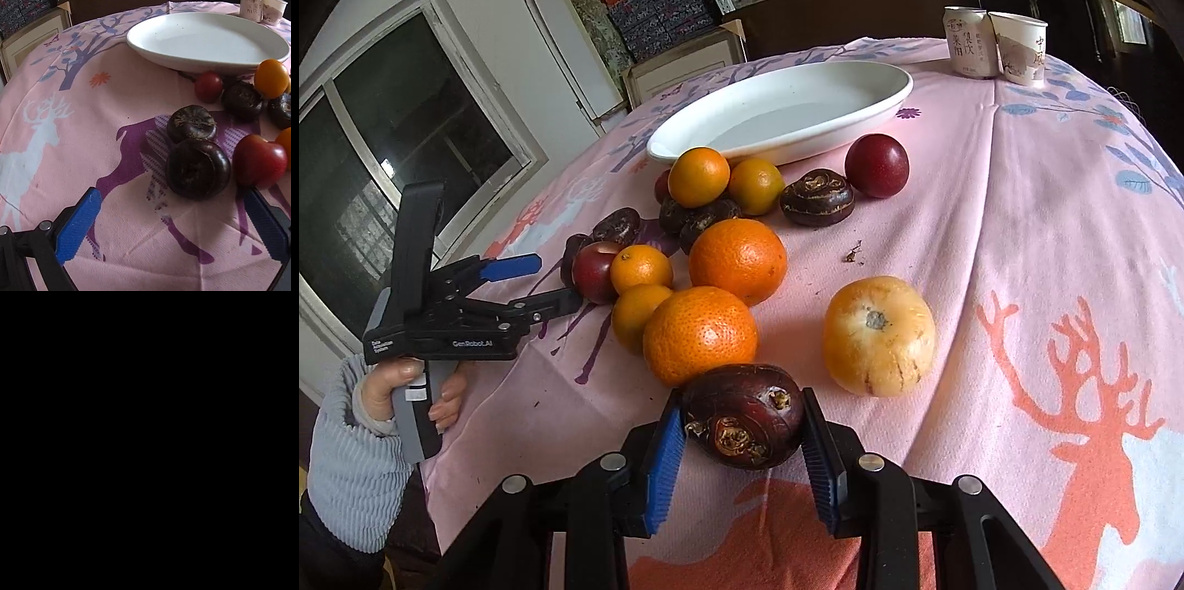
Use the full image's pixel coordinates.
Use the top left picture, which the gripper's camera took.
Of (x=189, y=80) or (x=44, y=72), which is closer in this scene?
(x=189, y=80)

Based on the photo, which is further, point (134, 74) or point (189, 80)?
point (134, 74)

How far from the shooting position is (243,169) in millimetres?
101

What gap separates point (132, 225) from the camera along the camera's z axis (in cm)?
11.9

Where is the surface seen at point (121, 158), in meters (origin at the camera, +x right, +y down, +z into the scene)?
(-0.021, 0.011, 0.152)

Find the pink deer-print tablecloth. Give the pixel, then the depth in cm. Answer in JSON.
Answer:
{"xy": [60, 152], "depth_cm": 17.0}

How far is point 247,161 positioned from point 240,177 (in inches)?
0.53

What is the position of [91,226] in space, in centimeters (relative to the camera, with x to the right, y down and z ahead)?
(-4.3, 6.3, 12.2)

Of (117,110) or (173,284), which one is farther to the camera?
(117,110)

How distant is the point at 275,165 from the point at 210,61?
0.11 m

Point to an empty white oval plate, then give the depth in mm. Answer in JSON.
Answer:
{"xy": [208, 38], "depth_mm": 248}

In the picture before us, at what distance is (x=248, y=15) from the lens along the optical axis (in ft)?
0.99

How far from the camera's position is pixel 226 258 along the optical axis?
91 mm

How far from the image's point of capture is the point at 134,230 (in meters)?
0.12

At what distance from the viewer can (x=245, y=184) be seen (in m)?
0.10

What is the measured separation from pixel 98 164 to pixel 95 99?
0.09 metres

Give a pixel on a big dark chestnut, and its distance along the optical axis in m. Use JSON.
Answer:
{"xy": [199, 172], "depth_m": 0.106}

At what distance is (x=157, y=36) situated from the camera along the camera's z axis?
272mm

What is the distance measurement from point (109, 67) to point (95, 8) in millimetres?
1002

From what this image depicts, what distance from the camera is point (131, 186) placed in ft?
0.45

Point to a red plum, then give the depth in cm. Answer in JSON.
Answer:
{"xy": [260, 161], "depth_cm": 9.2}
